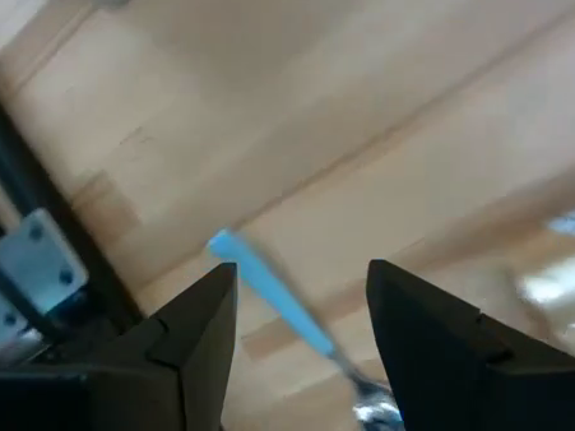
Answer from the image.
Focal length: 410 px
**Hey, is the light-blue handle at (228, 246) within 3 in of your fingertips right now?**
No.

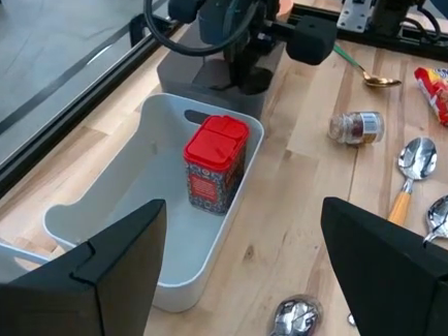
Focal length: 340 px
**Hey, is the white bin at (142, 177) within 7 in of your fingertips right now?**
No.

